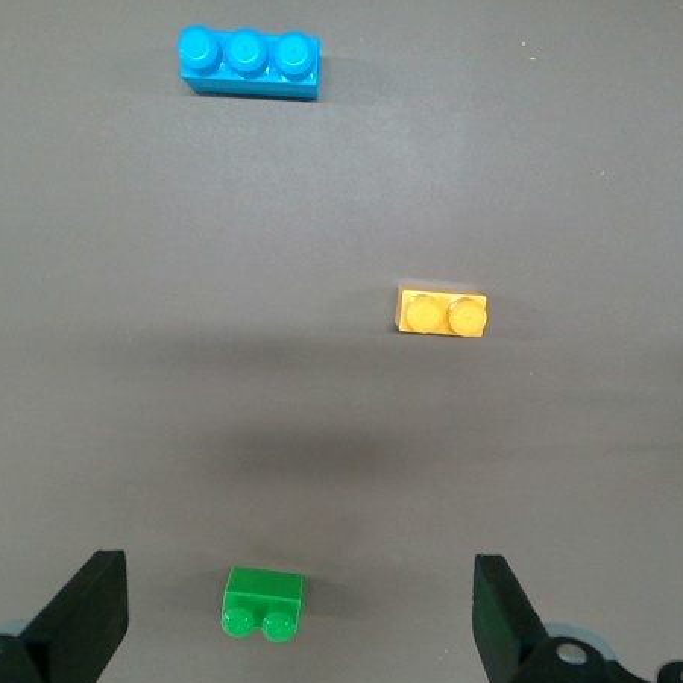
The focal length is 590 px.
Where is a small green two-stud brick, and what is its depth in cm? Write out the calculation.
Pixel: (261, 603)
Opposite edges: (222, 600), (300, 609)
Size in the image = sqrt((300 - 222)^2 + (609 - 600)^2) = 79 px
Real size ≈ 6.4 cm
Distance from the camera = focal length * real size / size in the image = 590 * 6.4 / 79 = 47.8 cm
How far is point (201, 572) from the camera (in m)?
0.51
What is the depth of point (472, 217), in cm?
45.8
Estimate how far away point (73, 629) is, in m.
0.12
